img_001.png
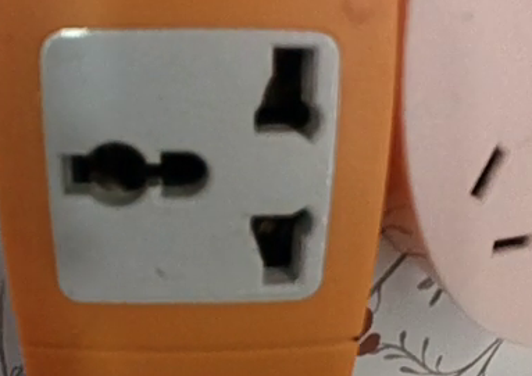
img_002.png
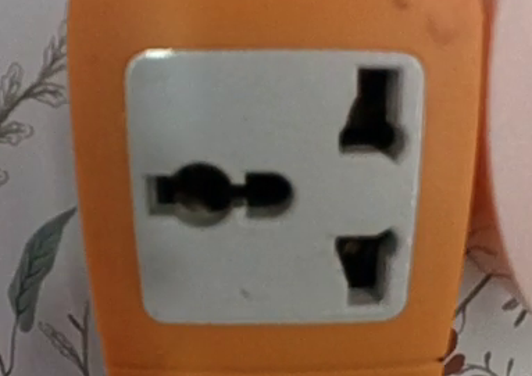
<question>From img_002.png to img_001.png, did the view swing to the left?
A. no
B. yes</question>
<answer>A</answer>
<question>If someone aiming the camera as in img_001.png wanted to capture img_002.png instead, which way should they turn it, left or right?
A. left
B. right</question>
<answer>A</answer>
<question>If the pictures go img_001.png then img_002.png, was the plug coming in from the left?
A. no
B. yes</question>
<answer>B</answer>
